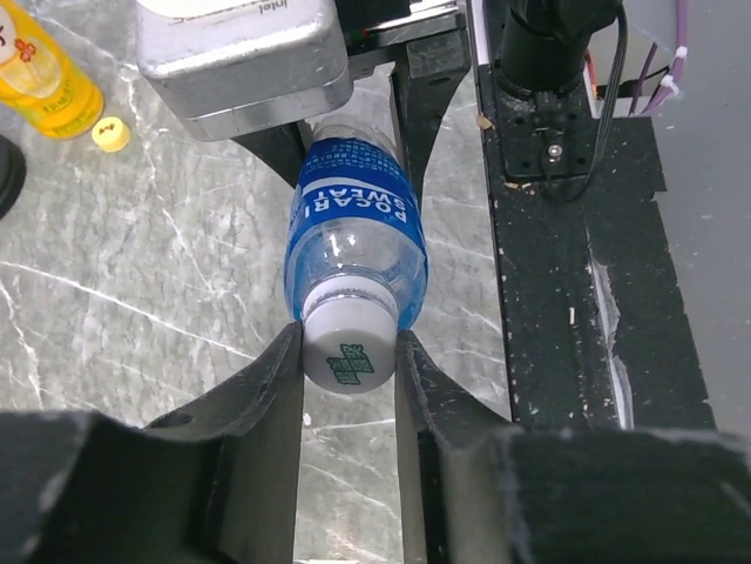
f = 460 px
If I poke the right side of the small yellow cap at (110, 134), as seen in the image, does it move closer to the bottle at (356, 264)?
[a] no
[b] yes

[a] no

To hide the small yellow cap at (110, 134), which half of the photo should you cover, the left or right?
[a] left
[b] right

[a] left

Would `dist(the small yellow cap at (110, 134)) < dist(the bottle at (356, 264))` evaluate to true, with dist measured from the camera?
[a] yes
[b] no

[b] no

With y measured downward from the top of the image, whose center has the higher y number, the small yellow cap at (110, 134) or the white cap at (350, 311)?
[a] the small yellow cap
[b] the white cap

[b] the white cap

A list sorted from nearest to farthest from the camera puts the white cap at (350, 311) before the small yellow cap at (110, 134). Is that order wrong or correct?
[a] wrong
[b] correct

[b] correct

